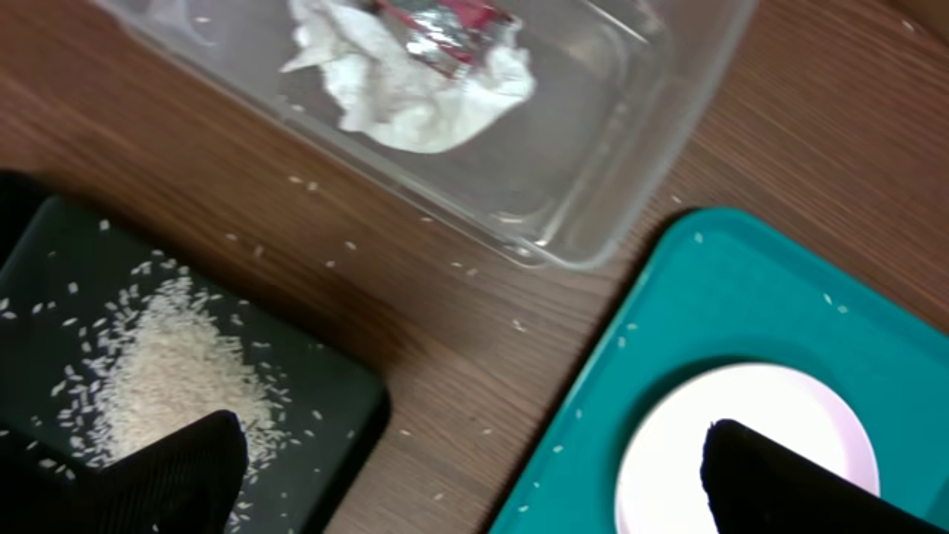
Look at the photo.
- Which one, up or down in the camera frame, makes the tool point straight at the red-and-silver wrapper?
- Direction: up.
- How far is the red-and-silver wrapper in front of your fingers, counting only the direction they point? Round it.
- Estimated 22cm.
- does the tool need to go right to center on the red-and-silver wrapper
Yes or no?
- No.
